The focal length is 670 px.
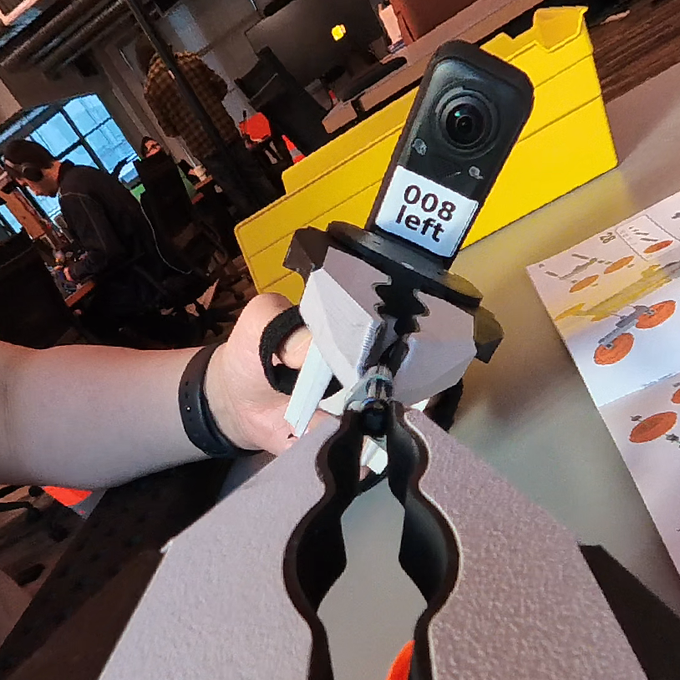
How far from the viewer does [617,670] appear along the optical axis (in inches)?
2.70

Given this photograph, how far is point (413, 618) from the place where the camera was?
214 millimetres

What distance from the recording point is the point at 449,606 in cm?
7.9

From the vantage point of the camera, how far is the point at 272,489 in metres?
0.106

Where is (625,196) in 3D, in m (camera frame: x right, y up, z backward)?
(0.186, 0.085, -0.451)

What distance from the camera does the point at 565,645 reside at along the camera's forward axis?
2.85 inches

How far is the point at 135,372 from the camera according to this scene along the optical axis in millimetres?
421

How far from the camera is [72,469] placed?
43.7 cm

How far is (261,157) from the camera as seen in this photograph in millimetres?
3553

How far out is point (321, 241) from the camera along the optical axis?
274 millimetres

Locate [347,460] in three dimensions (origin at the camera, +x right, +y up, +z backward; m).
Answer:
(0.002, -0.024, -0.125)

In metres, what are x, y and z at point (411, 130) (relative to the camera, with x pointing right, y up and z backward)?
(0.032, 0.082, -0.304)
